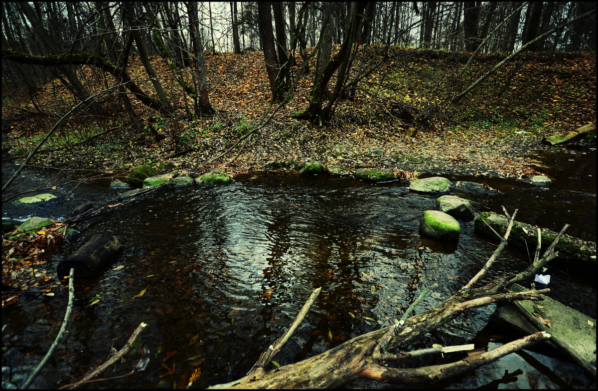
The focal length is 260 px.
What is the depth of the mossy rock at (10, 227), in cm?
543.8
